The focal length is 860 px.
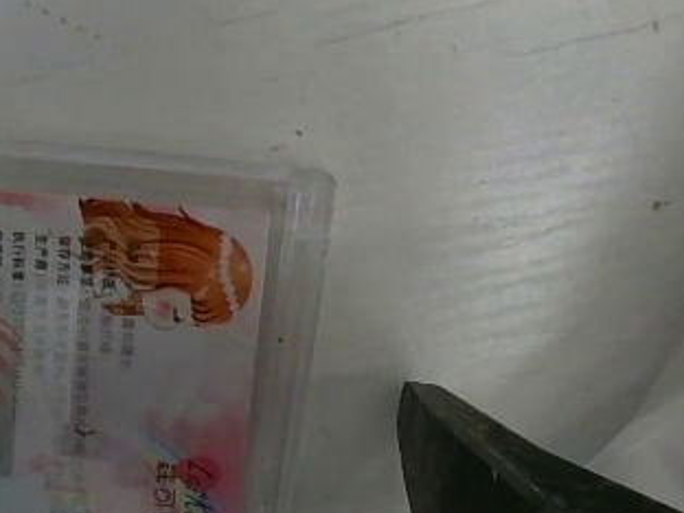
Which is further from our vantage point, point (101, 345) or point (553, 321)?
point (553, 321)

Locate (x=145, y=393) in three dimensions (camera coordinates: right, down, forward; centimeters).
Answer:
(-3.2, 2.2, 13.7)

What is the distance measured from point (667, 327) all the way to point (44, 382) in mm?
106

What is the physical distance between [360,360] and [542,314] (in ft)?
0.104

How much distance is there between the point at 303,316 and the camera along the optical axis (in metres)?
0.150

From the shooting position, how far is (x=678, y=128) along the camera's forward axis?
0.488ft

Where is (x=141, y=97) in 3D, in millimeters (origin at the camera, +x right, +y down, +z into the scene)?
(-32, -26, 136)

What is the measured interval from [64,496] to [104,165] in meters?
0.057

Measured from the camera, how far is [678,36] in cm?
14.5

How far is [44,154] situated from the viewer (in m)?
0.137

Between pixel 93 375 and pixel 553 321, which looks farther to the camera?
pixel 553 321

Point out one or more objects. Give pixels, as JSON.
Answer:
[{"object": "clear pink-red sachet", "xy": [121, 452]}]

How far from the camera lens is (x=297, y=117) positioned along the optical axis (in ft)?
0.461

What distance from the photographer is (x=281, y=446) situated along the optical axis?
6.15 inches

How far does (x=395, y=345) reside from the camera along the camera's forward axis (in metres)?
0.153

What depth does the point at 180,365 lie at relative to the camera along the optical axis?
0.136 metres

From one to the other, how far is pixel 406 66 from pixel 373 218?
2.5 cm
